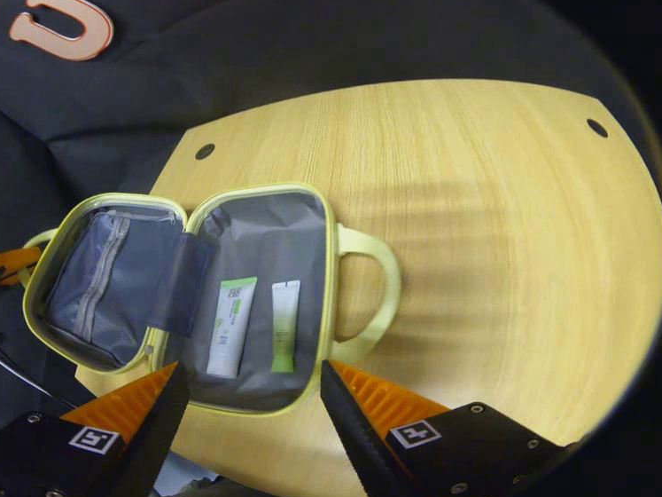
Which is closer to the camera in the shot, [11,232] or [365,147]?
[365,147]

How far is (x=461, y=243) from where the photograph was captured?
32.8cm

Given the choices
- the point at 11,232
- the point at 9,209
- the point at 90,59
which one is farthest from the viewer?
the point at 11,232

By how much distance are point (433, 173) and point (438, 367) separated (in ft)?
0.927

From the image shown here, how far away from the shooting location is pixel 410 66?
0.424 m

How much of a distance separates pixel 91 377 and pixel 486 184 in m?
0.749

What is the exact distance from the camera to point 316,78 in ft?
1.579

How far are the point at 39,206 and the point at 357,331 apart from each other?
96.2cm

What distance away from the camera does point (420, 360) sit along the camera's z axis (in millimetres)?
280

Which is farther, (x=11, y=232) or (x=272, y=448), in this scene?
(x=11, y=232)

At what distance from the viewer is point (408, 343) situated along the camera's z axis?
0.293 meters

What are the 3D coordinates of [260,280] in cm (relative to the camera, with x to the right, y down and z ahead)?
(-8.9, 4.7, 36.0)

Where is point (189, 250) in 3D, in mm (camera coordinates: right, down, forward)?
(-188, 4, 349)

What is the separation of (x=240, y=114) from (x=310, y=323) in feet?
1.918

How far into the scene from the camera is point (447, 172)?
377 mm

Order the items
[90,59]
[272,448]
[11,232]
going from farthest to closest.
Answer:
1. [11,232]
2. [90,59]
3. [272,448]

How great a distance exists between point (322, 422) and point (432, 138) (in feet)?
1.528

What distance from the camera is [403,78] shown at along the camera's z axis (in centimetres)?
46.2

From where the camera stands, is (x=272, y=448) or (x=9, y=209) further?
(x=9, y=209)

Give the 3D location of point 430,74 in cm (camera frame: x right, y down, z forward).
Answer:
(22.7, -36.9, 43.6)

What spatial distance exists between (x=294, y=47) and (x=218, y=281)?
478 mm

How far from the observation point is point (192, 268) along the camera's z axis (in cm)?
34.9

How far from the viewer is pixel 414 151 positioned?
41.0 cm
